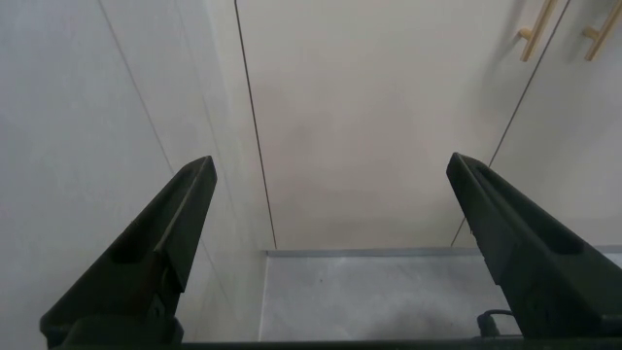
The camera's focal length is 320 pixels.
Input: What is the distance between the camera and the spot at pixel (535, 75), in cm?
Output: The depth is 42.1 cm.
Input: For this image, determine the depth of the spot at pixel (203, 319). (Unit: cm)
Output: Around 34.6 cm.
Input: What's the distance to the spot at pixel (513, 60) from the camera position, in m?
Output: Depth: 0.408 m.
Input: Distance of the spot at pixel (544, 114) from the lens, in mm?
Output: It's 461 mm away.
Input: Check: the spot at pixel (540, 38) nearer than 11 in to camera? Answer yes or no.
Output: no
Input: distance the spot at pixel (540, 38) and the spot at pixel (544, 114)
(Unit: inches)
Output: Estimated: 5.0 in.
